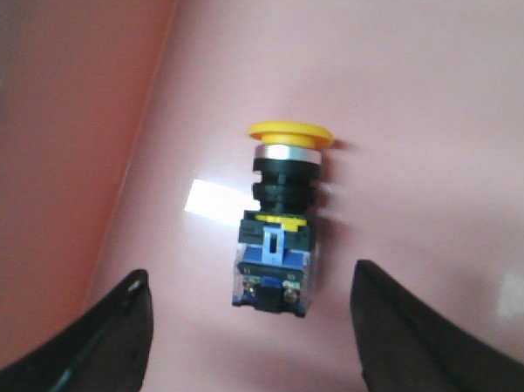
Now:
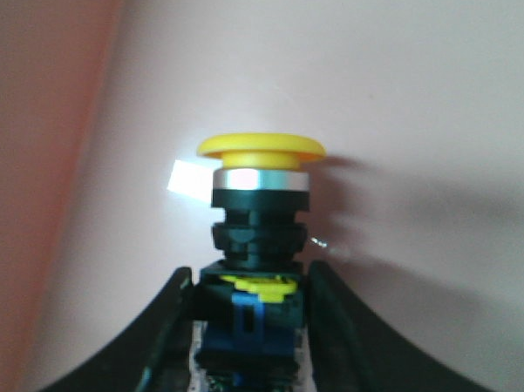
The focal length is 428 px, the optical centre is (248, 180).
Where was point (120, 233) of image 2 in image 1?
[162, 213]
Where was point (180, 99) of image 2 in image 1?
[210, 109]
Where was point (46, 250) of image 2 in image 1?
[104, 226]
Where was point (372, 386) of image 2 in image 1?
on the gripper
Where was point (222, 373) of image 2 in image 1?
on the gripper
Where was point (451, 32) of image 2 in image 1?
[418, 57]
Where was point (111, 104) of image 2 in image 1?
[156, 113]
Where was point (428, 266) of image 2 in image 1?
[403, 235]
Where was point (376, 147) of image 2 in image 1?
[362, 144]
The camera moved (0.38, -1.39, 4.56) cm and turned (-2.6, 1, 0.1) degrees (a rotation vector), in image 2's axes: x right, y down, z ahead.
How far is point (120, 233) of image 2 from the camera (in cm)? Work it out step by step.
Match in image 1: (162, 213)
Lens distortion: small
Without the rotation = (162, 213) rotated by (2.6, -1, -0.1) degrees = (154, 194)
Shift in y = 194 - 233 = -39 px
Pixels from centre = 194 - 180 = 14 px
Depth = (focal length * move down - pixels from centre * move ahead) / shift = (428 * (-1.39) - 14 * 4.56) / (-39) = (-594.92 - 63.84) / (-39) = -658.76 / (-39) = 16.9 cm
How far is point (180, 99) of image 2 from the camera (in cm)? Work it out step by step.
Match in image 1: (210, 109)
Lens distortion: small
Without the rotation = (210, 109) rotated by (2.6, -1, -0.1) degrees = (202, 89)
Shift in x = 202 - 180 = 22 px
Pixels from centre = 202 - 248 = -46 px
Depth = (focal length * move right - pixels from centre * move ahead) / shift = (428 * 0.38 - (-46) * 4.56) / 22 = (162.64 - (-209.76)) / 22 = 372.4 / 22 = 16.9 cm
